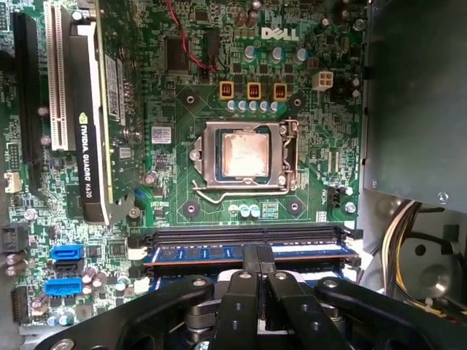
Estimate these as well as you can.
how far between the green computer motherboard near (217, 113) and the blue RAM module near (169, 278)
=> 0.114m
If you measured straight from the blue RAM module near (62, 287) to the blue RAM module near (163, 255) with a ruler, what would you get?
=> 0.076m
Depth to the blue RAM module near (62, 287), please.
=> 0.194m
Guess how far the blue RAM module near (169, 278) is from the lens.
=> 0.185m
